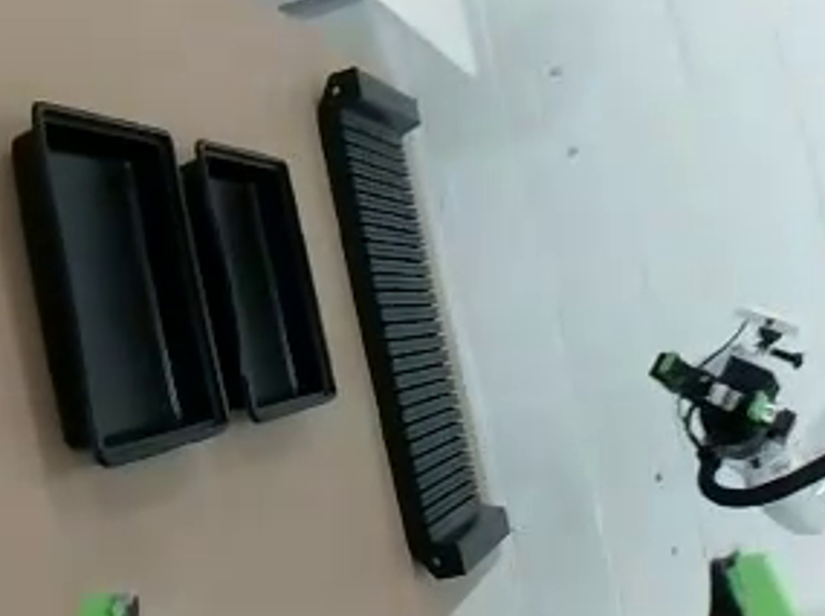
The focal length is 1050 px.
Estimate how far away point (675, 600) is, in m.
2.009
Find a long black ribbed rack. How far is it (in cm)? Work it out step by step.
Position in the image: (453, 530)
Edge pixels: (357, 71), (465, 571)
Size in pixels = √((465 - 357)² + (571 - 71)²) = 512 px
Actual size ≈ 46.1 cm
Depth = focal length × actual size / size in pixels = 1050 × 46.1 / 512 = 94.5 cm
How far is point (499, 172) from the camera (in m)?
2.152
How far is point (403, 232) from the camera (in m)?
1.043
